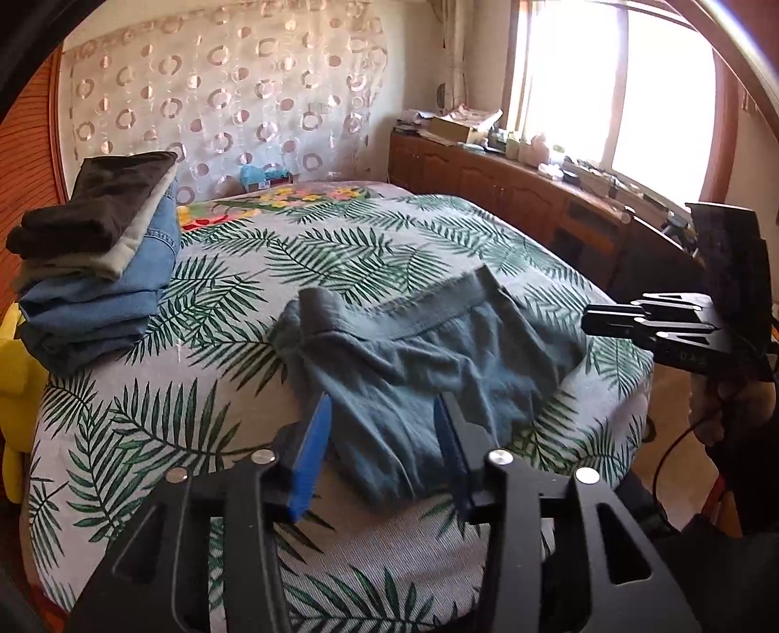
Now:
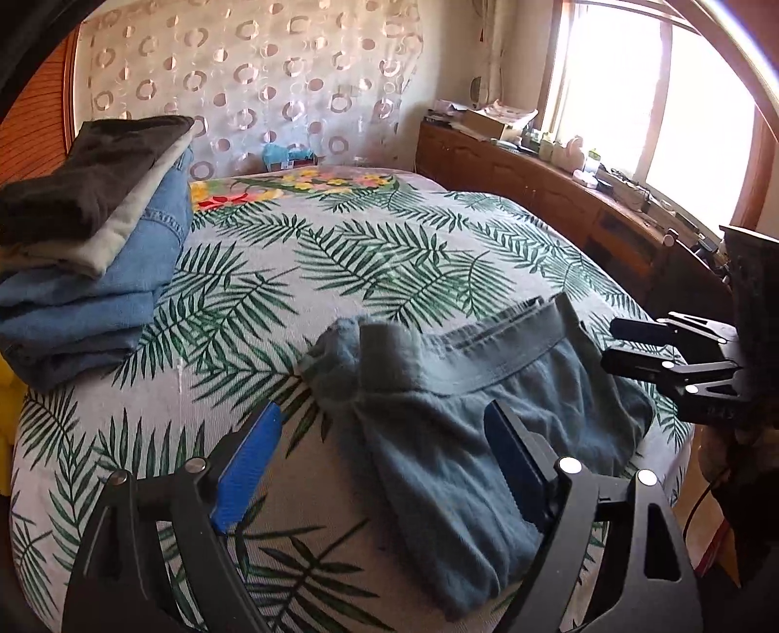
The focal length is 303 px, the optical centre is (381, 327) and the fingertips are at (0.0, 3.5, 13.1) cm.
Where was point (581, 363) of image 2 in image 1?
[500, 319]
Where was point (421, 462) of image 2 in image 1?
[347, 385]
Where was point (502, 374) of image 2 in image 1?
[420, 328]
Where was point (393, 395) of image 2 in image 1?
[320, 335]
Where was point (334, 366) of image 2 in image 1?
[286, 326]
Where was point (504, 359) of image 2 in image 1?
[422, 317]
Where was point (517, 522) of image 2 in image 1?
[422, 429]
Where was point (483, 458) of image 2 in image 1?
[399, 387]
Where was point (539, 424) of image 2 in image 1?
[450, 364]
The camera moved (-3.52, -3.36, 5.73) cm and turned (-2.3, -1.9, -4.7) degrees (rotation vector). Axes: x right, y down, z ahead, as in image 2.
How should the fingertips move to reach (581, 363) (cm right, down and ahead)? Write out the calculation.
Same point in image 1: (500, 319)
Lens distortion: too large to triangulate
Depth: about 18.4 cm
Right of the camera: about 14.5 cm
Down from the camera: about 2.6 cm
Offset = (right, down, depth) - fingertips = (14.5, 2.6, 18.4) - (0.0, 3.5, 13.1) = (14.5, -0.9, 5.3) cm
Between the fingers? no
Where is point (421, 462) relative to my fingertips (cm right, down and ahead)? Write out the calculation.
Same point in image 1: (347, 385)
Lens distortion: too large to triangulate
Depth: about 12.1 cm
Right of the camera: about 1.7 cm
Down from the camera: about 5.8 cm
Offset = (right, down, depth) - fingertips = (1.7, 5.8, 12.1) - (0.0, 3.5, 13.1) = (1.7, 2.3, -1.0) cm
Between the fingers? no
